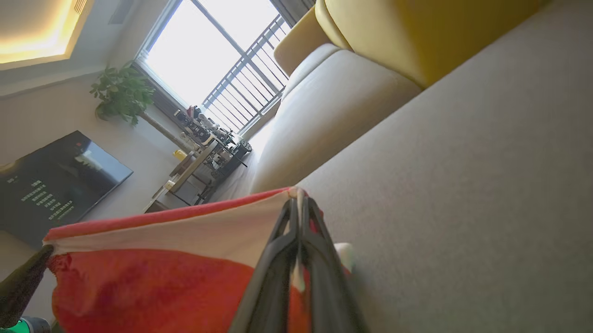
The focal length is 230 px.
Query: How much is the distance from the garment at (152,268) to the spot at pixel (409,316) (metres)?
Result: As the crow flies, the garment at (152,268) to the spot at pixel (409,316) is 0.19 meters.
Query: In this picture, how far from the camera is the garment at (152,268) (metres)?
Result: Looking through the camera, the garment at (152,268) is about 0.17 meters away.
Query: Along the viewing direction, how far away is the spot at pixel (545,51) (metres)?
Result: Seen from the camera, the spot at pixel (545,51) lies at a depth of 0.22 meters.
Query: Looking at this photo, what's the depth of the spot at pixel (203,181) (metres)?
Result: From where the picture was taken, the spot at pixel (203,181) is about 2.98 meters away.
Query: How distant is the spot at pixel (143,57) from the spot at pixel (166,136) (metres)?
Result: distance from the spot at pixel (166,136) to the spot at pixel (143,57) is roughly 1.33 meters
